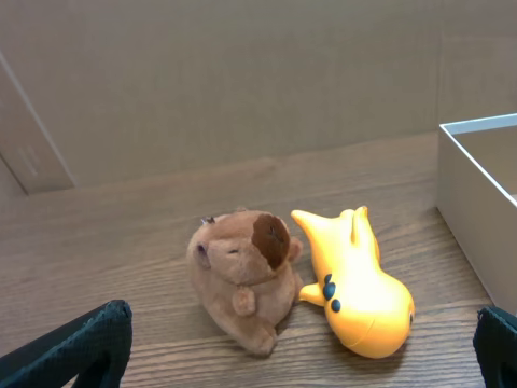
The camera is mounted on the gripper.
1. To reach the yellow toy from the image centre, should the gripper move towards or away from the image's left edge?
away from
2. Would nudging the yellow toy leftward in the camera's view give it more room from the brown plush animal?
no
